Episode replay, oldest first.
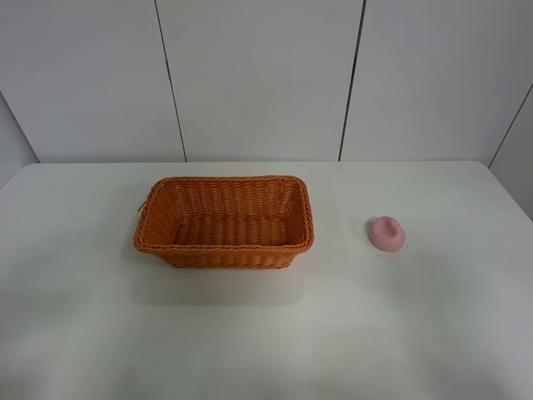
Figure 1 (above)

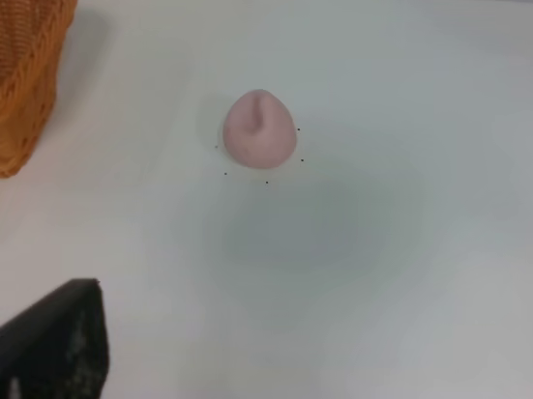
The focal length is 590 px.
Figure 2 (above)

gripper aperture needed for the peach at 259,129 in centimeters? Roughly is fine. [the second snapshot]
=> 7
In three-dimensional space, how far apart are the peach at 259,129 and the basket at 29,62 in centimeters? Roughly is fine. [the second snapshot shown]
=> 18
